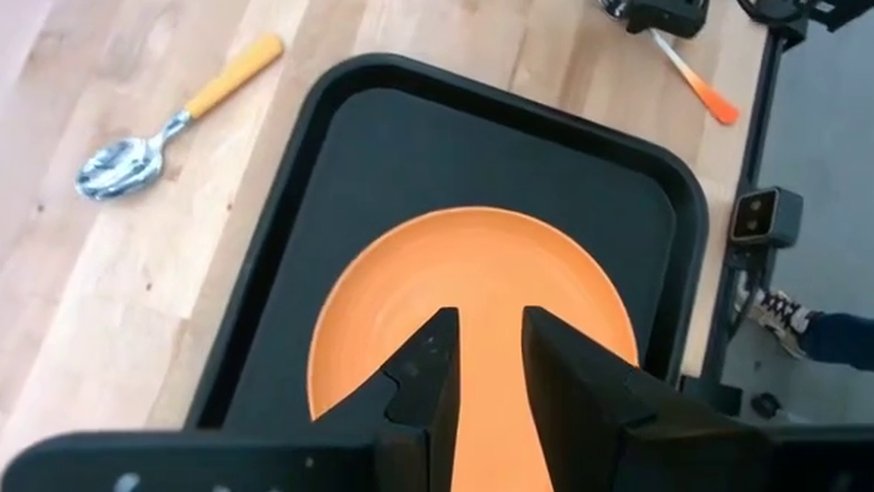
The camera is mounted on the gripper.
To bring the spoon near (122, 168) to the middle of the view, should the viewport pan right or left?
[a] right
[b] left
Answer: [b]
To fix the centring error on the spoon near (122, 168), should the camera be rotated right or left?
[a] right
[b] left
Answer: [b]
